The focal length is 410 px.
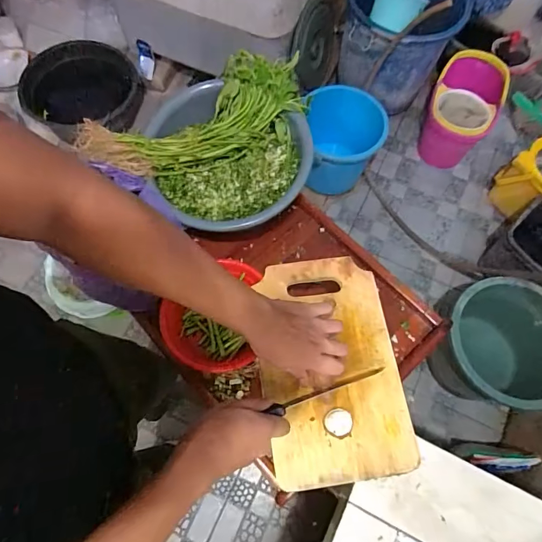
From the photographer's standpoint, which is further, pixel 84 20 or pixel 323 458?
pixel 84 20

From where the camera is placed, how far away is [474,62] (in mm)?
1536

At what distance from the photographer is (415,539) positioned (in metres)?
0.583

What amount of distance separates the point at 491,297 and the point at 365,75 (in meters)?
0.922

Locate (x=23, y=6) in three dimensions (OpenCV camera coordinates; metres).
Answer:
(-1.126, -1.204, 1.872)

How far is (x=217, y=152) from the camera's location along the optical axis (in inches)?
30.34

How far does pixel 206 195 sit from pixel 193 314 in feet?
0.740

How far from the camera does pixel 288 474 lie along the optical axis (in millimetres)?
498

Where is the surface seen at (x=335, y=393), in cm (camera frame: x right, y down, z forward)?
(8.3, 16.0, 53.3)

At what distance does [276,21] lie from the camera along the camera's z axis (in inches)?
49.86

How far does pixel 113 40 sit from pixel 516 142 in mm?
1722

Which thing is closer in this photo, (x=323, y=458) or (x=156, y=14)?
(x=323, y=458)

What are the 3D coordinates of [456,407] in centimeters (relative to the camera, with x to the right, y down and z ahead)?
(58.6, 43.0, 128.9)

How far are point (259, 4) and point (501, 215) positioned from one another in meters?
1.110

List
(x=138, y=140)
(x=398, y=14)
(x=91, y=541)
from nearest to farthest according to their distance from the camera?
1. (x=91, y=541)
2. (x=138, y=140)
3. (x=398, y=14)

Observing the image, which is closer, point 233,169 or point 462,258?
point 233,169

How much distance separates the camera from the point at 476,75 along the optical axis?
5.055 feet

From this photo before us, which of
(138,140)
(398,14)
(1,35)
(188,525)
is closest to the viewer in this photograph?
(138,140)

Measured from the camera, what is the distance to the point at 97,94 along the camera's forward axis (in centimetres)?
156.6

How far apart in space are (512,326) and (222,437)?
113.3cm

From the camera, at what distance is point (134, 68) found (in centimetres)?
162.8

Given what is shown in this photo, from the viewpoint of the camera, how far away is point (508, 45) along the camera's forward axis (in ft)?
5.369

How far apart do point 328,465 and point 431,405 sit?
962mm
